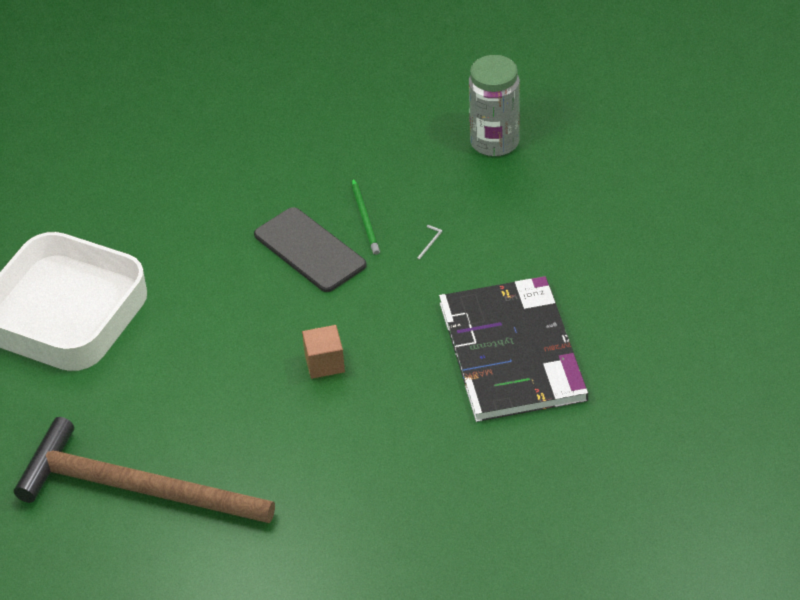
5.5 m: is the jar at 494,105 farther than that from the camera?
No
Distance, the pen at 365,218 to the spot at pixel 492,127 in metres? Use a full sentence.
distance from the pen at 365,218 to the spot at pixel 492,127 is roughly 0.21 m
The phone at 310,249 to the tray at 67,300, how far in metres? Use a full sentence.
distance from the phone at 310,249 to the tray at 67,300 is roughly 0.31 m
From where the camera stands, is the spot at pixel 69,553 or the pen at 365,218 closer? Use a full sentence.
Of the spot at pixel 69,553 and the pen at 365,218, the shallower in depth is the spot at pixel 69,553.
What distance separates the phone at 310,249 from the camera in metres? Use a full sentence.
From the lens, the phone at 310,249 is about 2.55 m away.
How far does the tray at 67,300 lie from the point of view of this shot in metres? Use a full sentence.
The tray at 67,300 is at a depth of 2.51 m.
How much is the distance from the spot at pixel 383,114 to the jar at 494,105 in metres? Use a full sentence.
The segment joining the spot at pixel 383,114 and the jar at 494,105 has a length of 0.20 m.
